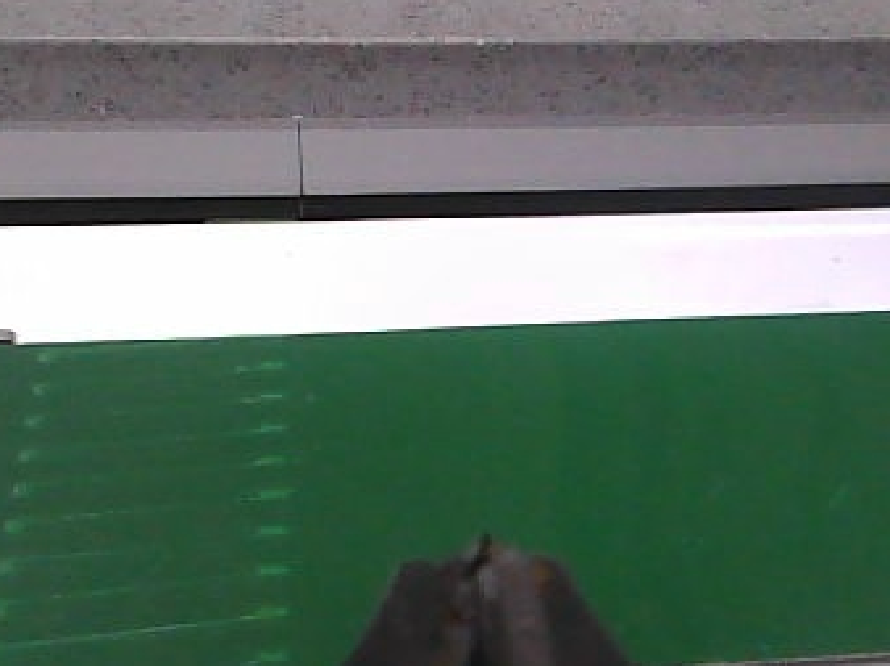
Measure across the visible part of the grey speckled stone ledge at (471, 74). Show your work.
Real size ≈ 3.6 cm
Edges: (471, 42), (471, 119)
Size in pixels = 119 - 42 = 77 px
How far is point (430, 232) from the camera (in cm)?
61.6
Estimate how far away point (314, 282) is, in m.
0.582
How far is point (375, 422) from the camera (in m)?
0.417
